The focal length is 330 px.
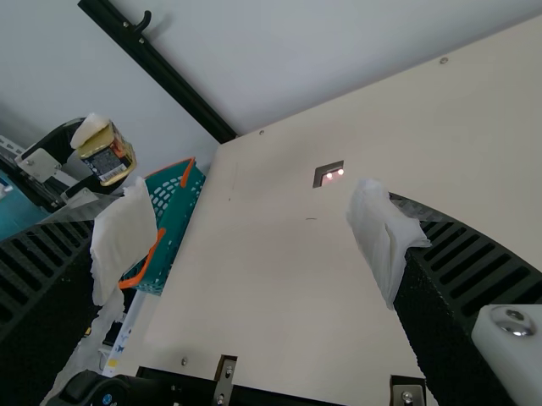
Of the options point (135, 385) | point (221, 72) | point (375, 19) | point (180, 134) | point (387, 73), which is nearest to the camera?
point (135, 385)

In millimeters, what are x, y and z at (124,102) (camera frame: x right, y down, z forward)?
(-436, -295, 977)

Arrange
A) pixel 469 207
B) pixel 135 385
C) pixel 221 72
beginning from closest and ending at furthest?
pixel 469 207, pixel 135 385, pixel 221 72

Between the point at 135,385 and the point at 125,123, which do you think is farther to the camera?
the point at 125,123

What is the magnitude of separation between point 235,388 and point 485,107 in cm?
57.4

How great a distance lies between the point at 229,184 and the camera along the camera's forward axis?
0.826 m

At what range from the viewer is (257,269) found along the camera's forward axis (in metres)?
0.608

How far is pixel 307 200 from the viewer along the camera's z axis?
0.630 meters

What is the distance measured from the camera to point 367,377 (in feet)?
1.312

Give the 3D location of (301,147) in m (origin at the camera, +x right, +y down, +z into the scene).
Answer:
(0.066, -0.120, 0.729)

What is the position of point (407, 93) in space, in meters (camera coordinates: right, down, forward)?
(0.258, -0.206, 0.625)

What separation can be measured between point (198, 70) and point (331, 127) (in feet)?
1.226

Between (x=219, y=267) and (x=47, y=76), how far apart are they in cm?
78.4

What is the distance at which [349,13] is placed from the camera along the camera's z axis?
0.642 meters

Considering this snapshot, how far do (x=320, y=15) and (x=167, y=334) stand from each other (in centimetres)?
70.6

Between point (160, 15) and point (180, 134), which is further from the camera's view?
point (180, 134)

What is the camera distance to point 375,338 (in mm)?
419

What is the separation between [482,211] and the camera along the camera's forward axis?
0.426 meters

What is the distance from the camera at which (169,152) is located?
3.733ft

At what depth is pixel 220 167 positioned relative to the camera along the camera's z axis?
89.6 cm

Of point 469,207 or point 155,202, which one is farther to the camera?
point 155,202

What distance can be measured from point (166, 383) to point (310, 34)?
734 millimetres

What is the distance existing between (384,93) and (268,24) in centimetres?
28.3
